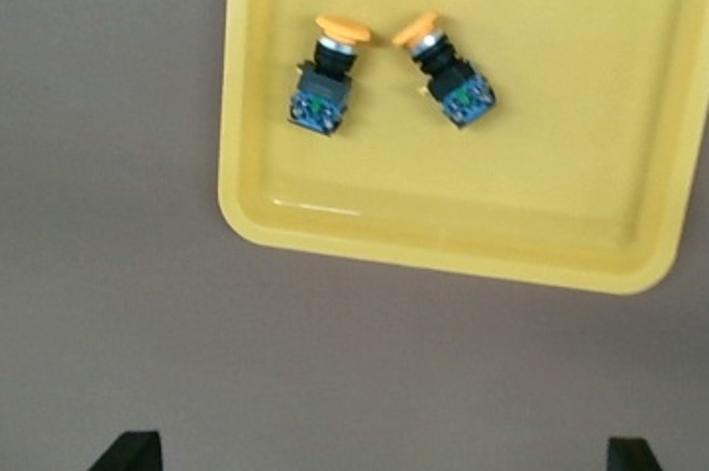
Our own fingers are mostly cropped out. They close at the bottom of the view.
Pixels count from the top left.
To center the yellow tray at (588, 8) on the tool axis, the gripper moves 12 centimetres to the right and 14 centimetres up.
